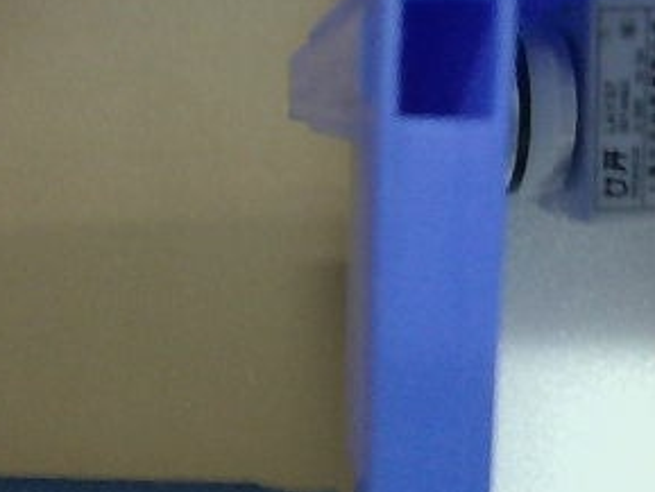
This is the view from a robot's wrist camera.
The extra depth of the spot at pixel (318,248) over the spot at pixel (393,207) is two hundred twenty-five millimetres.
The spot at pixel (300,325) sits three hundred nineteen millimetres from the camera.
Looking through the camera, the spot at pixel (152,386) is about three hundred twenty millimetres away.
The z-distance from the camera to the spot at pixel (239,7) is three hundred fourteen millimetres.
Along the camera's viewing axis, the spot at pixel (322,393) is three hundred twenty millimetres out.
